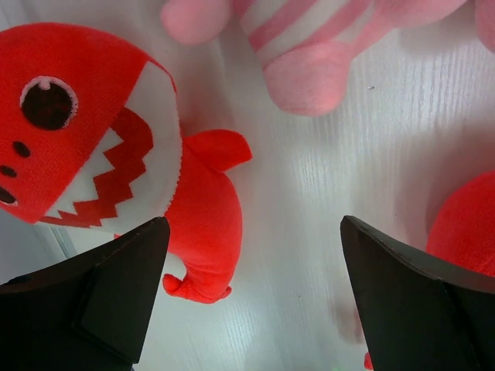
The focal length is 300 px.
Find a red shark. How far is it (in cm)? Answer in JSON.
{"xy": [97, 158], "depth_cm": 14.1}
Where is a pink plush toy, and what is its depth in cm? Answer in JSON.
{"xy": [306, 42], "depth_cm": 14.0}
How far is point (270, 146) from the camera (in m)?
0.23
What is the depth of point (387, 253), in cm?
9.5
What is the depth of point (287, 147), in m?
0.22
